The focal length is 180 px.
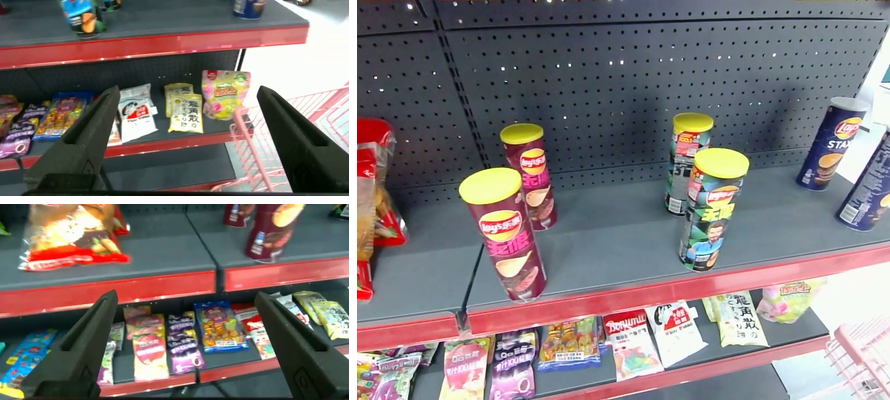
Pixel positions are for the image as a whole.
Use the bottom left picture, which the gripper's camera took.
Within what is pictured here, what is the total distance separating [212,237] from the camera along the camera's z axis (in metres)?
0.398

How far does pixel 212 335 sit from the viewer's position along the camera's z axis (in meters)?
0.666

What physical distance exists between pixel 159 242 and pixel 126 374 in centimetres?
44.7

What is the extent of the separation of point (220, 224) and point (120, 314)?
51.8 cm

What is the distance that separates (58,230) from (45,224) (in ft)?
0.123

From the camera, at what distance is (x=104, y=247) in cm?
31.4

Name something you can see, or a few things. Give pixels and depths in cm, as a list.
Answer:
- maroon can [270,231]: 28.2 cm

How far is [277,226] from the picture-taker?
0.901 ft

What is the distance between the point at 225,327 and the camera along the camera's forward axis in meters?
0.692

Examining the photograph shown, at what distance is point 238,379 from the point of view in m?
0.992

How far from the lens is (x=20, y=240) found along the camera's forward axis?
40.5cm

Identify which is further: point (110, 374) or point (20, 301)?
point (110, 374)

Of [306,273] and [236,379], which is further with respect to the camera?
[236,379]

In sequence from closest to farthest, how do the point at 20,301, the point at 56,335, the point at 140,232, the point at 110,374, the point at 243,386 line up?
1. the point at 20,301
2. the point at 140,232
3. the point at 110,374
4. the point at 56,335
5. the point at 243,386

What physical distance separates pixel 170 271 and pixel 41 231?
0.789 ft

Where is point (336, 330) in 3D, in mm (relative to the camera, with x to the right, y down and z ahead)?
(636, 99, 706)

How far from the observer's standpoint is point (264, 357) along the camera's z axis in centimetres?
64.3

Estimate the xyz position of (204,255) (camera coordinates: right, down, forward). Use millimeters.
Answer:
(57, -95, 341)
